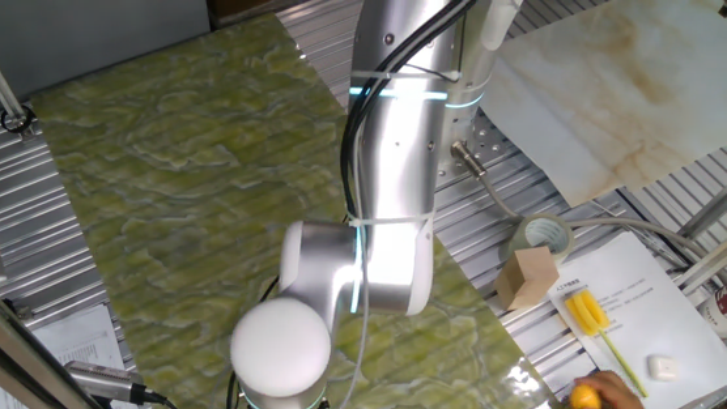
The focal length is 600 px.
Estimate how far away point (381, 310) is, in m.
0.653
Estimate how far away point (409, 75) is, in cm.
58.1
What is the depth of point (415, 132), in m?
0.596
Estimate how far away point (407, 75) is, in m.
0.581
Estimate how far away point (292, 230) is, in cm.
65.0
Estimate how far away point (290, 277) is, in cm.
60.9
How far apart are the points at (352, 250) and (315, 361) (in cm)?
14.4
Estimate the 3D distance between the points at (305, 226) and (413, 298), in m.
0.139
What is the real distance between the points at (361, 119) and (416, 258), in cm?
15.4
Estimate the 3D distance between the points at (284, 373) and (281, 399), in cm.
4.8
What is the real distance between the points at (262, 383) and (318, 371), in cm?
5.1
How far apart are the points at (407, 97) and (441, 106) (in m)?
0.046
